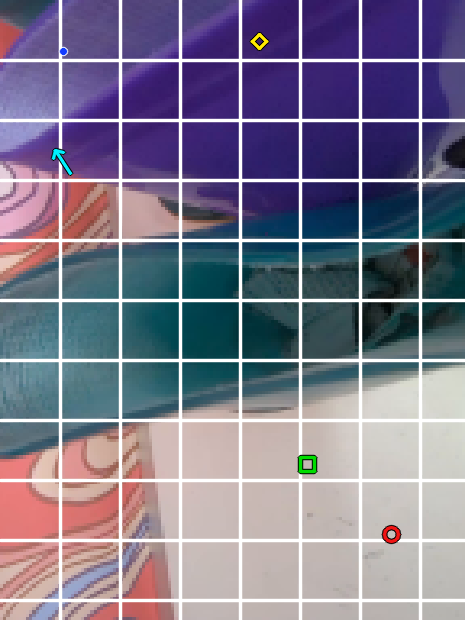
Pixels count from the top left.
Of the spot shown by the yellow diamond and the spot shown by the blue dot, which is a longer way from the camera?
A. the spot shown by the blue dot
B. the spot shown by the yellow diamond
A
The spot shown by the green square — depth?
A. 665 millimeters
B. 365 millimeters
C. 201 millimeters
B
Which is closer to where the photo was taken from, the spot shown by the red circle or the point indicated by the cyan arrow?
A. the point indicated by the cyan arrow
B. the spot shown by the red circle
A
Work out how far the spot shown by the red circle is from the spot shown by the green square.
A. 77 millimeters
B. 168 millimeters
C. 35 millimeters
A
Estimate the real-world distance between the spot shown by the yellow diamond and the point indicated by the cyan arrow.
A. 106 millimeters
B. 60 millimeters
B
